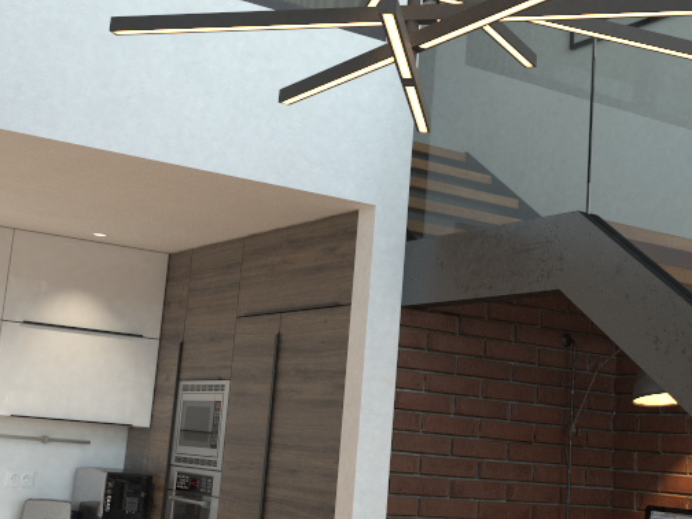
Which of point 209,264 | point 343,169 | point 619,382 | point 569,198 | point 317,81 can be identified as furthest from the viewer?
point 209,264

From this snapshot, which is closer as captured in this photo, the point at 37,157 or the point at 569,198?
the point at 569,198

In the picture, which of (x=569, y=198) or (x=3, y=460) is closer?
(x=569, y=198)

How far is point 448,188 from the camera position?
4904 millimetres

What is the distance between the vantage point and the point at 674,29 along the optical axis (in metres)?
3.93

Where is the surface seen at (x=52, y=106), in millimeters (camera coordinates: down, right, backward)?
(-541, -1033, -4293)

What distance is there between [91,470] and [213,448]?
0.91m

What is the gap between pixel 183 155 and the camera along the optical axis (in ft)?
14.9

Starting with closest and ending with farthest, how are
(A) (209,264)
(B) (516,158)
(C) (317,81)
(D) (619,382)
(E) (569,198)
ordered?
(C) (317,81), (E) (569,198), (B) (516,158), (D) (619,382), (A) (209,264)

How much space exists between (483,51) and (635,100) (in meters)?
0.94

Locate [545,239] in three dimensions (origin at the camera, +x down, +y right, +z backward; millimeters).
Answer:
(-71, 703, -4274)

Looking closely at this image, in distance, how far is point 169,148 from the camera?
4516 mm

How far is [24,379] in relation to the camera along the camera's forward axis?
626 cm

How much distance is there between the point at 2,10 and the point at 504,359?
250 cm

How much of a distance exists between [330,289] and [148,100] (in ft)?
3.92

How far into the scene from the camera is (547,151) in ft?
14.5

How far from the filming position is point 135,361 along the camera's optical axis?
21.6ft

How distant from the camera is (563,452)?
5382 mm

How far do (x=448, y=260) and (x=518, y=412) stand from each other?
0.90m

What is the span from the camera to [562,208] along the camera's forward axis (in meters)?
4.29

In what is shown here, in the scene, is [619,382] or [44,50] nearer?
[44,50]

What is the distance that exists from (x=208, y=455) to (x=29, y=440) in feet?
3.80

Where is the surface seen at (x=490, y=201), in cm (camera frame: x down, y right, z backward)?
(-22, 56, -465)
